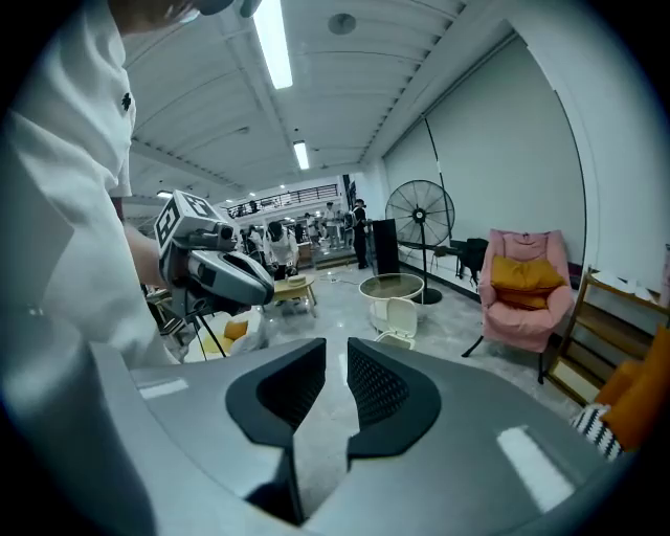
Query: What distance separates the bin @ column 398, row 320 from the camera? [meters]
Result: 0.836m.
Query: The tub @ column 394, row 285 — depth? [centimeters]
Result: 165.4cm.
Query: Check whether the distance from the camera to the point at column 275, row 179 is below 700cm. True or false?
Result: True.
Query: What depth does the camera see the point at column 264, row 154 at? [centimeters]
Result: 290.3cm.
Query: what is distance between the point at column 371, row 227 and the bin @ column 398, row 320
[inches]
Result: 83.9in.
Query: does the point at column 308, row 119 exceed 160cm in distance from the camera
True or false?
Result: True.
